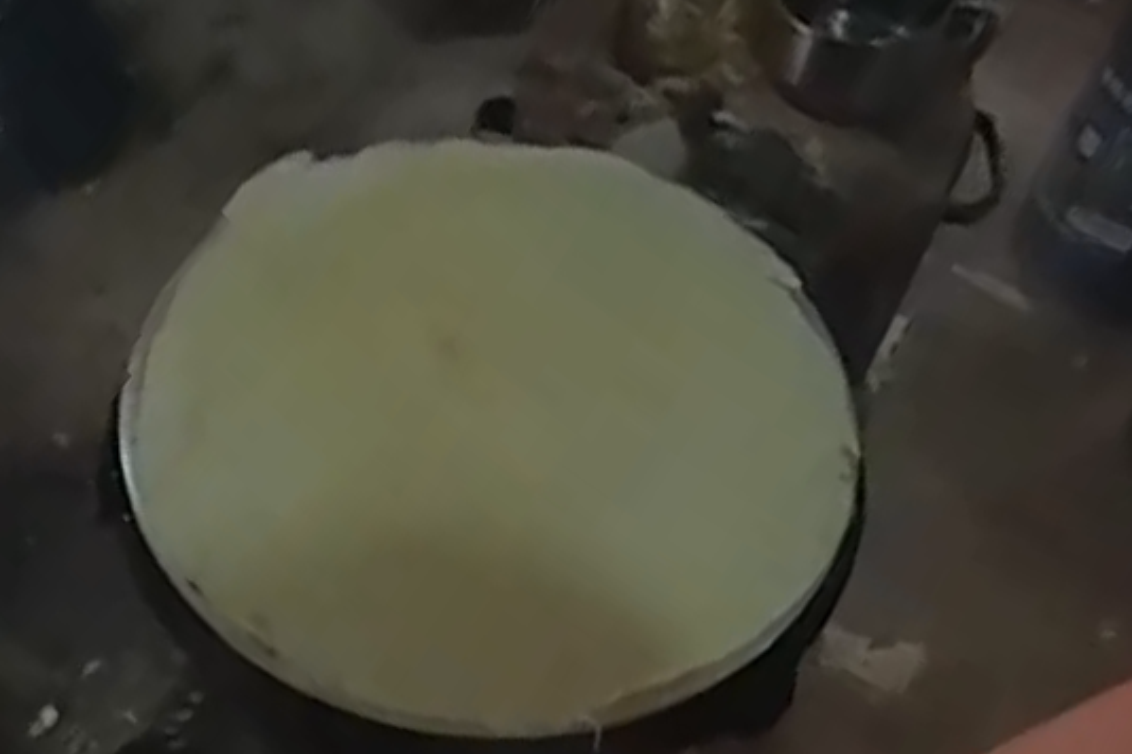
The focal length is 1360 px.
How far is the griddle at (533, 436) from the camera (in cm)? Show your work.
Edges: (118, 436), (857, 436)
True size ≈ 39.2 cm
Size in the image = 857 - 118 = 739 px
Distance from the camera = focal length · true size / size in the image = 1360 · 39.2 / 739 = 72.1 cm
